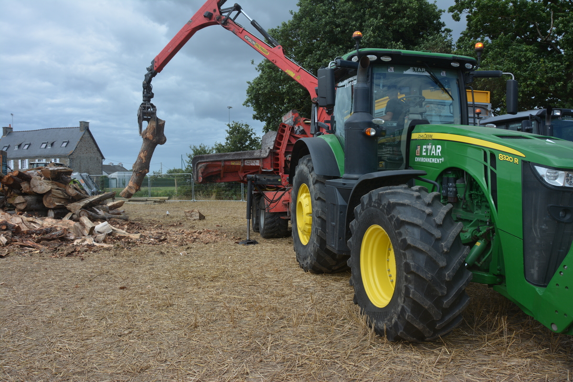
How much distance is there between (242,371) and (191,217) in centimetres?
993

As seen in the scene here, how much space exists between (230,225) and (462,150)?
824cm

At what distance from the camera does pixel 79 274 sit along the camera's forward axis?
5.45 meters

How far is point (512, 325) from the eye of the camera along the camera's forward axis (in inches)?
130

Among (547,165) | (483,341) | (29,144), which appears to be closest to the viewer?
(547,165)

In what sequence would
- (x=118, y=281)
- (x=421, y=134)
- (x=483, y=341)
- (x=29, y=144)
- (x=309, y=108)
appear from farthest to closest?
1. (x=29, y=144)
2. (x=309, y=108)
3. (x=118, y=281)
4. (x=421, y=134)
5. (x=483, y=341)

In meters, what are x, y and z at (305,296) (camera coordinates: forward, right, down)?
(4.29, 0.20, 1.13)

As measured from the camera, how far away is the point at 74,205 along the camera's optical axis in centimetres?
917

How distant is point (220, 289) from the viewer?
4605 mm

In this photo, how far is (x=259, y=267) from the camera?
225 inches

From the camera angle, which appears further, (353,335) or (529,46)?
(529,46)

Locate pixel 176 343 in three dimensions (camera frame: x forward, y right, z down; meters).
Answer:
(3.15, -0.87, 1.20)

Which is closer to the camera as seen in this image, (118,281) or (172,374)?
(172,374)

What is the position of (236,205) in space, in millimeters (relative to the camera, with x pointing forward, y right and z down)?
(17688, -2227, 644)

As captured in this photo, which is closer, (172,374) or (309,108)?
(172,374)

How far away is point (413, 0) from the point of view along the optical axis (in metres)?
17.9

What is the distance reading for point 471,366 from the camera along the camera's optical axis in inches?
106

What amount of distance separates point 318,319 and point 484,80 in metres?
13.2

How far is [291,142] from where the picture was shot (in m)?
7.99

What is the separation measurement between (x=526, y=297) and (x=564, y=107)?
14.8 metres

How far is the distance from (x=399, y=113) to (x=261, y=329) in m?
2.50

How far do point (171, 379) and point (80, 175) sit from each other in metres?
17.8

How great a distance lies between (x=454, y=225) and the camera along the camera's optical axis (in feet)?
9.10
